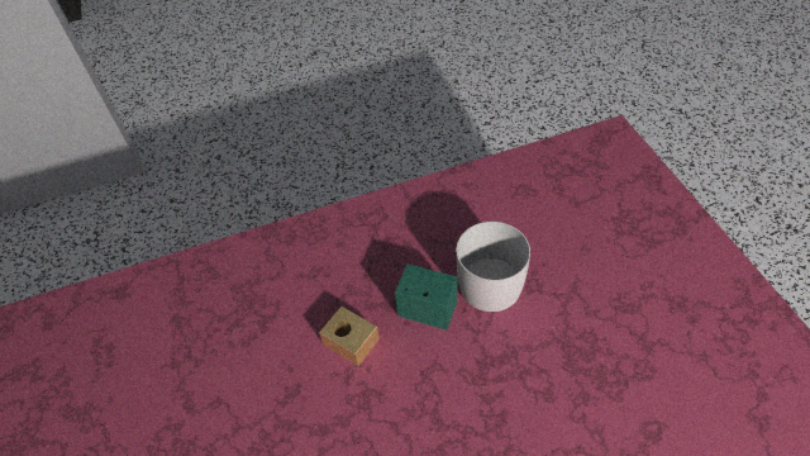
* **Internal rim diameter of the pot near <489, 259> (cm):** 9.9
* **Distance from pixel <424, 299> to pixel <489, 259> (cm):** 15.8
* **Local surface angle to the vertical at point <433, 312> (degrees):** 0
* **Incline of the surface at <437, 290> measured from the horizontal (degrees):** 0
